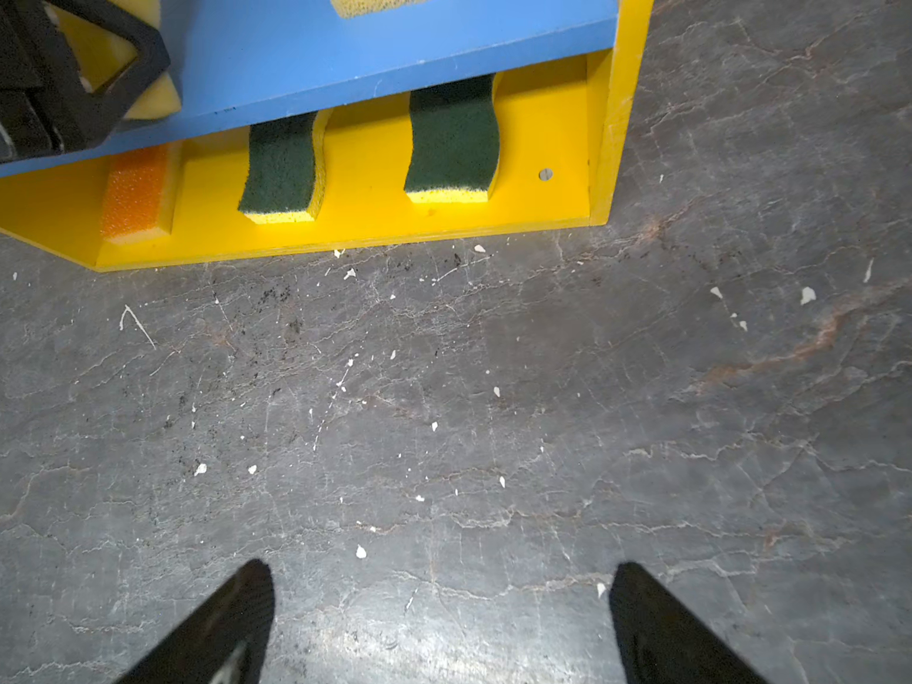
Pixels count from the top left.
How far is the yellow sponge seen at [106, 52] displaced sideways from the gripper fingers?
About 0.159 m left, I think.
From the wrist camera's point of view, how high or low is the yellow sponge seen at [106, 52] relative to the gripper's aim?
Jog 0.123 m up.
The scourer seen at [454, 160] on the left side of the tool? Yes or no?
No.
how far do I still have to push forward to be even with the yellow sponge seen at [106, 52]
The yellow sponge seen at [106, 52]: 0.171 m.
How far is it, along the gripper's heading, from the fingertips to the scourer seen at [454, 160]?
0.258 m forward.
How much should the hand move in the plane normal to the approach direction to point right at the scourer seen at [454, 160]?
The gripper should go 0.012 m right and 0.076 m up.
